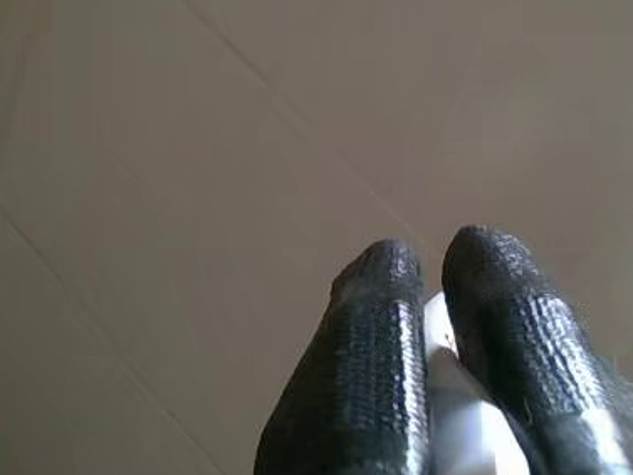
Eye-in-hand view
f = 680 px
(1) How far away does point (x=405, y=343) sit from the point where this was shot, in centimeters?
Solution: I'd say 6.8 centimeters.
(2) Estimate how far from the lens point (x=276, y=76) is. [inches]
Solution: Maybe 15.7 inches.
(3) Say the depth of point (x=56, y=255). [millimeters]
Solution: That's 606 millimeters.
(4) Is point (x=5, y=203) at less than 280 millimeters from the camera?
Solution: no
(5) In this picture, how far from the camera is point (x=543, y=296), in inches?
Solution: Approximately 2.8 inches.
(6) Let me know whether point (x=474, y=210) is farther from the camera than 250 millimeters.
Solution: yes
